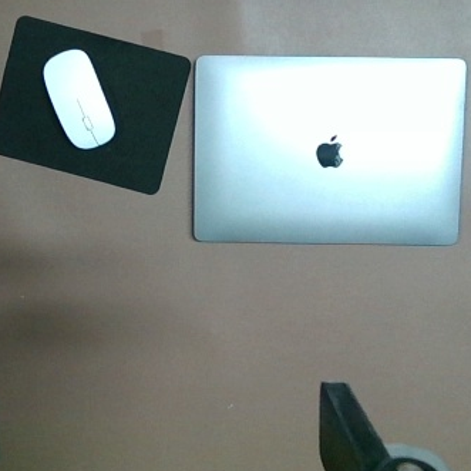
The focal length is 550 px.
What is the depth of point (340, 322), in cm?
64.4
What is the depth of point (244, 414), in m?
0.66
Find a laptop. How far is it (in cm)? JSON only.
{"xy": [322, 150], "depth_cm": 62.6}
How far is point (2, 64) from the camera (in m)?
0.63
